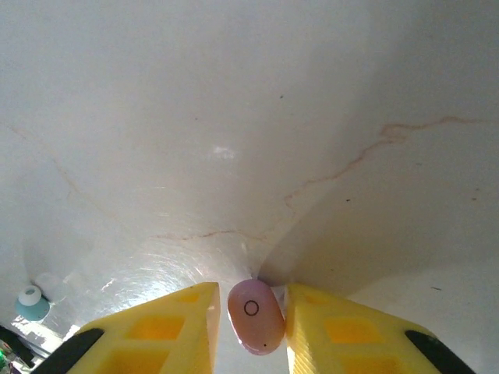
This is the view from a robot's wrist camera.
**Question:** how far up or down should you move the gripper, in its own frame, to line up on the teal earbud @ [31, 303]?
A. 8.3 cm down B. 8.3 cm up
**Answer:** A

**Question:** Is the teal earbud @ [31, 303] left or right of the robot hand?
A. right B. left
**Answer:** B

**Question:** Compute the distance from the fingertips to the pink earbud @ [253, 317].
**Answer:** 0.6 cm.

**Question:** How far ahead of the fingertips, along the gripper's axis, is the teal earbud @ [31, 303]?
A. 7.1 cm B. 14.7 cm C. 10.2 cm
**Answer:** A

